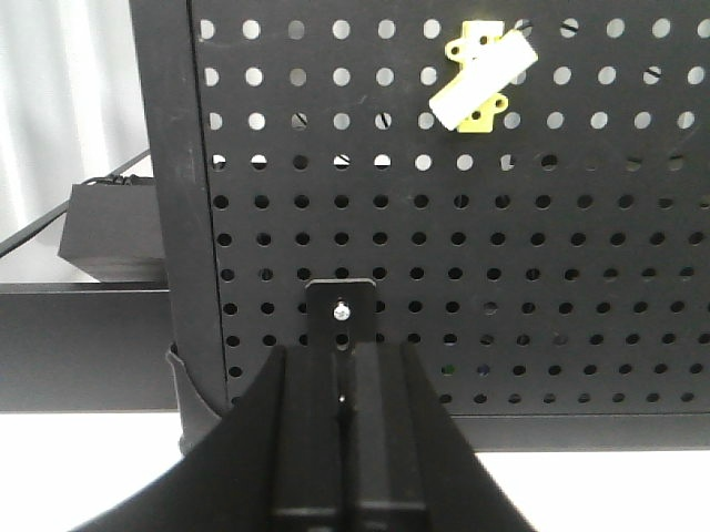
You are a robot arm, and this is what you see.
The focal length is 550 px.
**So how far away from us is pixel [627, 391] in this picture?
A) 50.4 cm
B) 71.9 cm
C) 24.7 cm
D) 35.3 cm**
C

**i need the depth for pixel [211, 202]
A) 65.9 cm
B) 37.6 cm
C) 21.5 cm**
C

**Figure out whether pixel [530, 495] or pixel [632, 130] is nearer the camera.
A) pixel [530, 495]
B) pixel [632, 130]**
B

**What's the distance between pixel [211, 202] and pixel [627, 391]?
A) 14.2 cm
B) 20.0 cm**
B

